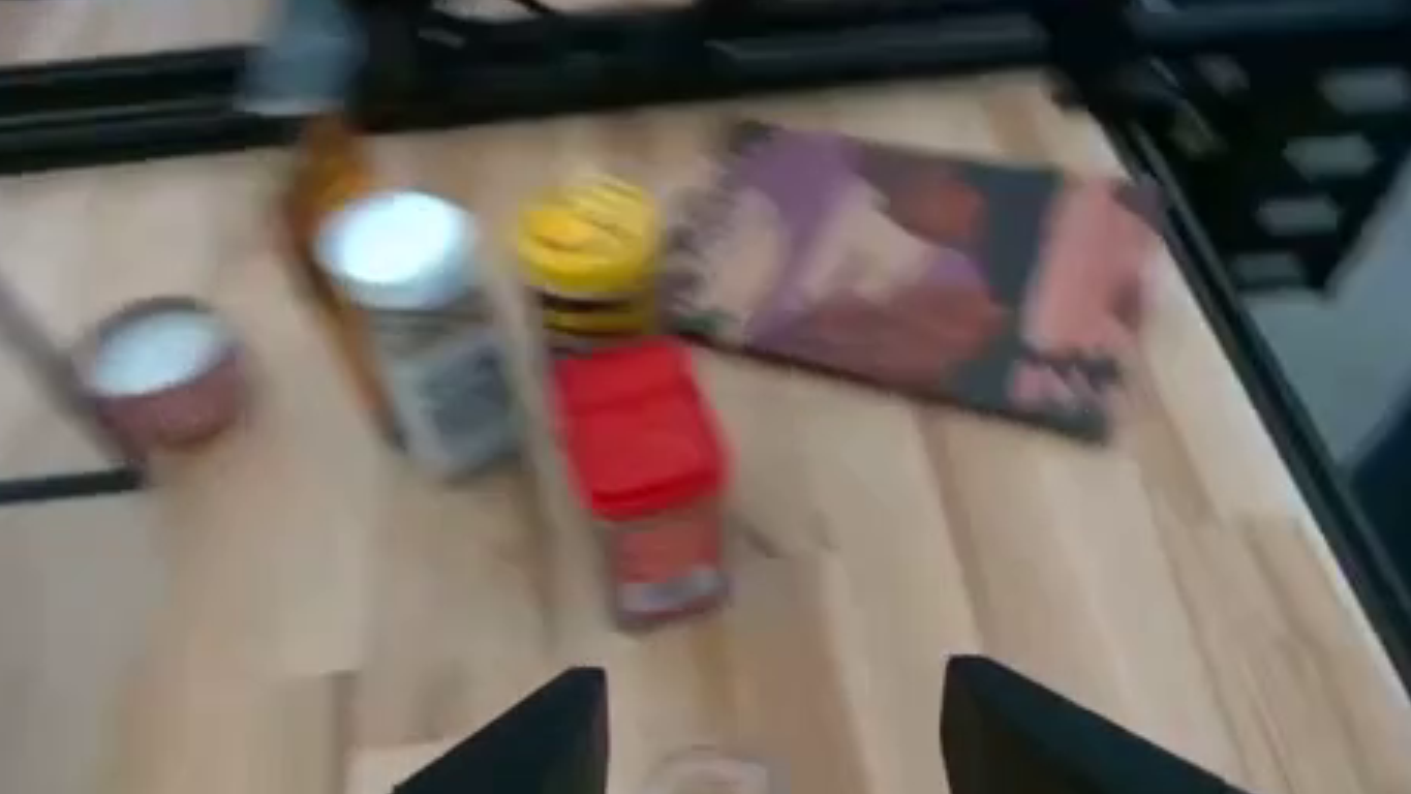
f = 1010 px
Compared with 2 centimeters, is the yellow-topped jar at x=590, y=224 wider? yes
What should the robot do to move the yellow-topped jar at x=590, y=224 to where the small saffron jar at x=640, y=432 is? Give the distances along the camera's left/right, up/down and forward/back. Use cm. 1.7 centimeters to the right; 6.9 centimeters down; 1.3 centimeters back
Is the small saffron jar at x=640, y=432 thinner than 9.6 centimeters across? yes
